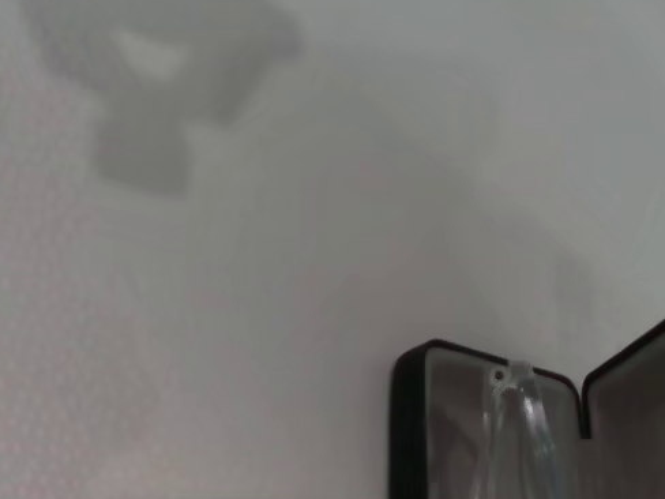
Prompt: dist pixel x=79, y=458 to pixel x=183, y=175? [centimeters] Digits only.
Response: 8.2

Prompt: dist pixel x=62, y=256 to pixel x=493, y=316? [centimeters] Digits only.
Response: 14.5

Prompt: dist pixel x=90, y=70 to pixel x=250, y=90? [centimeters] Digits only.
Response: 4.9

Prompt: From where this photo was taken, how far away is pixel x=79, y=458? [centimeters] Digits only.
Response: 19.4

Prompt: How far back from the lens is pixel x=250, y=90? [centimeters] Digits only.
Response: 25.8

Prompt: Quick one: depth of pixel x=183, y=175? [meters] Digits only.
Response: 0.235

